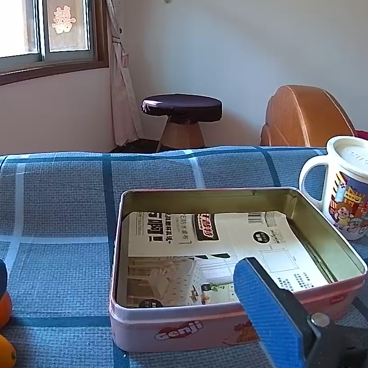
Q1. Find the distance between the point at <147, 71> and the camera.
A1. 93.4 inches

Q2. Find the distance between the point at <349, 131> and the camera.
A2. 41.4 inches

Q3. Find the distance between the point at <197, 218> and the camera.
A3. 11.9 inches

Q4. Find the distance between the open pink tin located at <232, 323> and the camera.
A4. 6.3 inches

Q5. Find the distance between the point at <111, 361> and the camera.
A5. 6.1 inches

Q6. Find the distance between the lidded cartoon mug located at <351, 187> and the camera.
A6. 10.4 inches

